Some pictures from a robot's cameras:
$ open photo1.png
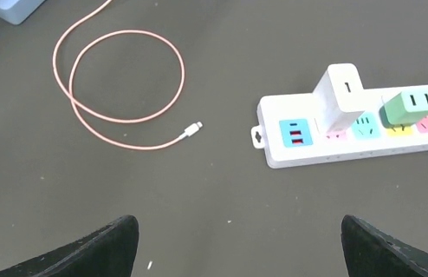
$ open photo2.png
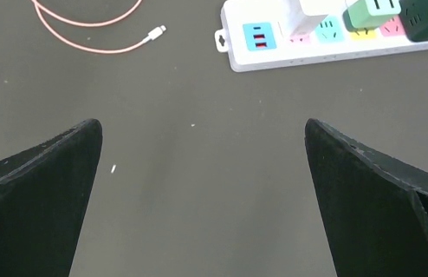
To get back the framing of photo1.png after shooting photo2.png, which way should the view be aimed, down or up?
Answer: Up
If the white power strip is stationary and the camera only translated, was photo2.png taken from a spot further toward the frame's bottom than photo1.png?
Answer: Yes
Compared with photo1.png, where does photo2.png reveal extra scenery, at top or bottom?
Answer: Bottom
